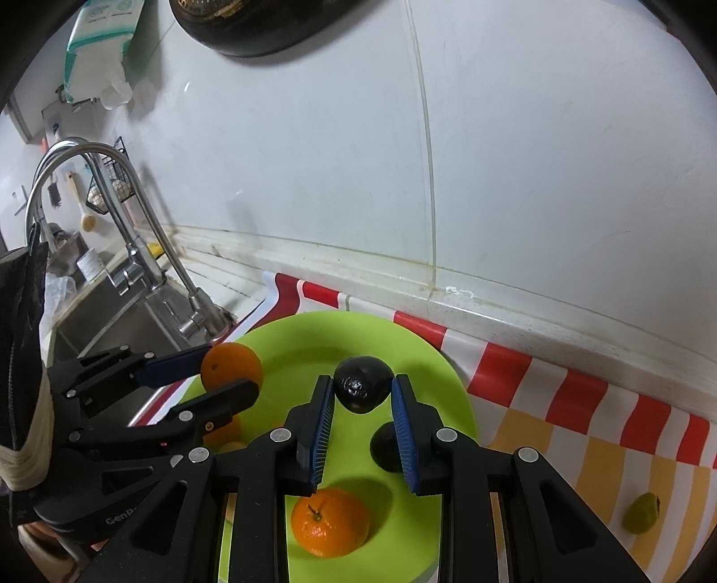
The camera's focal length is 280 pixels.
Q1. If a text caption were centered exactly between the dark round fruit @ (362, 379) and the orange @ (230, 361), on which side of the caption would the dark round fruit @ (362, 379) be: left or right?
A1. right

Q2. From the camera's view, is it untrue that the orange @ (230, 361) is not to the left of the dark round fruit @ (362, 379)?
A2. yes

